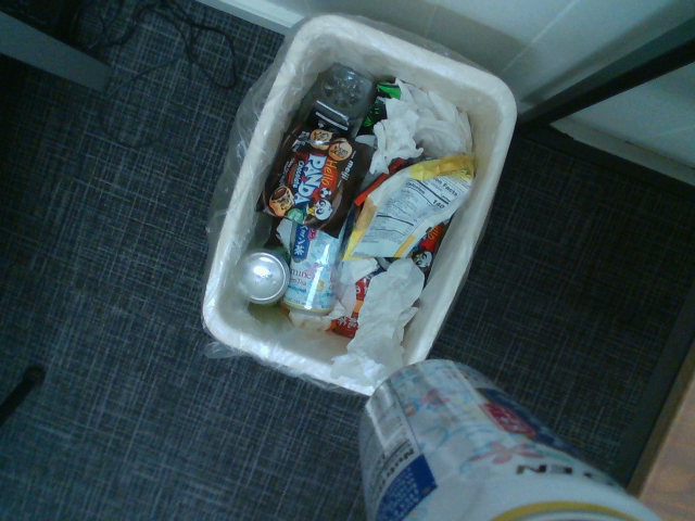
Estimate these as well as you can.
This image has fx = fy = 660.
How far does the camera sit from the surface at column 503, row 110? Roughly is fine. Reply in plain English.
Roughly 591 millimeters from the viewpoint.
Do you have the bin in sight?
Yep
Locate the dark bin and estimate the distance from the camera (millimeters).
I don't see a dark bin.
